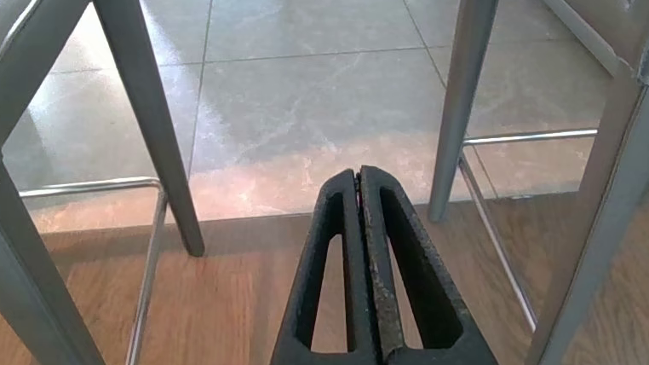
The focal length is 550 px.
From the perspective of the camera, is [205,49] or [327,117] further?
[205,49]

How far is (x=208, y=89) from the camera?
1414 mm

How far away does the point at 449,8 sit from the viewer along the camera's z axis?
1733 millimetres

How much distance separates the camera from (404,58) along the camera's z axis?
150.8cm

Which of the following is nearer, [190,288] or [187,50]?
[190,288]

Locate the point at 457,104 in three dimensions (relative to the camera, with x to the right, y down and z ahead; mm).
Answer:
(206, -119, 855)

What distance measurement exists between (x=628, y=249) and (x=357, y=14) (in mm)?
1071

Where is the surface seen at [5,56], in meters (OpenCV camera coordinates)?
(-0.210, -0.083, 0.362)

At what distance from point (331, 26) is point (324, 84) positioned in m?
0.326

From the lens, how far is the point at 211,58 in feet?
5.033

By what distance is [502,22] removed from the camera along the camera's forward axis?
1.647 meters

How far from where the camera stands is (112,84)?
1.441 metres

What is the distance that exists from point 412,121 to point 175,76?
25.30 inches

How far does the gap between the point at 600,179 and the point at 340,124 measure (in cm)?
85.5

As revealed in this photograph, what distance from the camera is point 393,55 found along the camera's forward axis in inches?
60.06

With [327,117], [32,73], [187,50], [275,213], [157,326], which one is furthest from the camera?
[187,50]

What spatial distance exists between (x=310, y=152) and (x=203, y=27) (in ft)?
2.285

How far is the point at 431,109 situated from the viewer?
132.8cm

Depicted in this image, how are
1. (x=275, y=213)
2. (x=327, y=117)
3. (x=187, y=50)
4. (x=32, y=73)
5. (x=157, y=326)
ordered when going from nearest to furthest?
1. (x=32, y=73)
2. (x=157, y=326)
3. (x=275, y=213)
4. (x=327, y=117)
5. (x=187, y=50)

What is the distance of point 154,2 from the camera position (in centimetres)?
182.7

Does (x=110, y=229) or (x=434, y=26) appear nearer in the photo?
(x=110, y=229)

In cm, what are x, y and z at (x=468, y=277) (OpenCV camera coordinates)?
(25.2, 16.6, 94.9)

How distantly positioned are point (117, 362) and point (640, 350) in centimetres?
80.9
